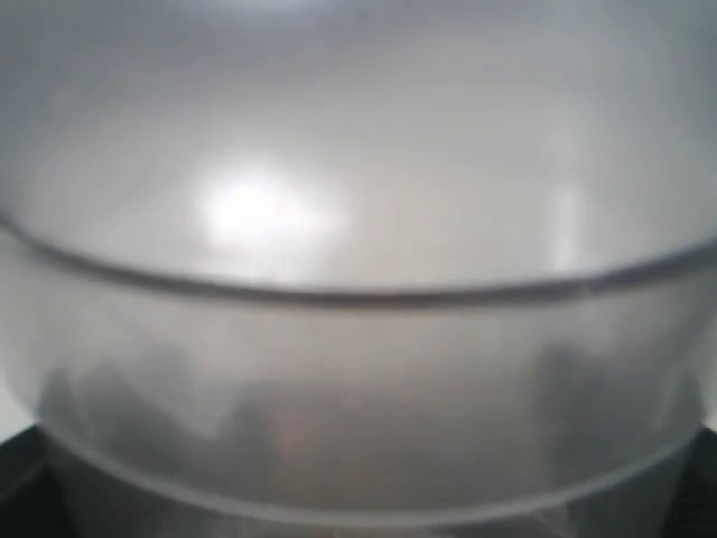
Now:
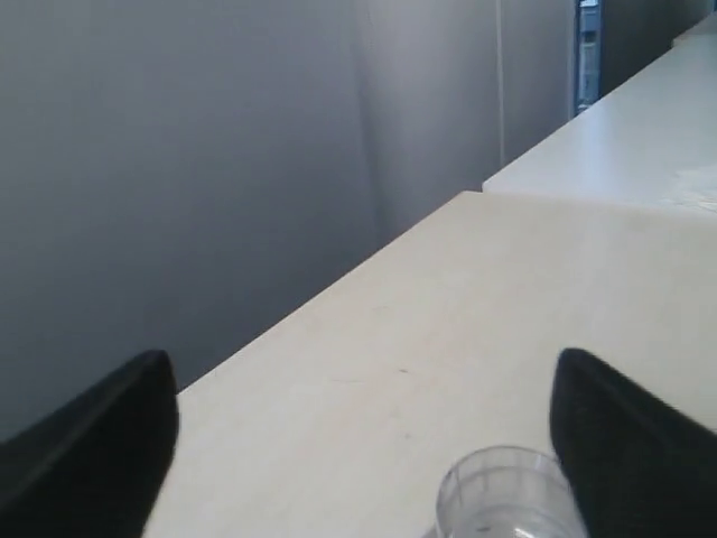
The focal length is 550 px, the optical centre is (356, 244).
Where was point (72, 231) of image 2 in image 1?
out of view
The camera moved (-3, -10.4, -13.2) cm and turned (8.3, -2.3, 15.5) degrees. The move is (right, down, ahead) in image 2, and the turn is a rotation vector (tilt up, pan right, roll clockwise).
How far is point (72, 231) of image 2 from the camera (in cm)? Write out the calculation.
In image 1: out of view, so can't triangulate
Depth: about 73.5 cm
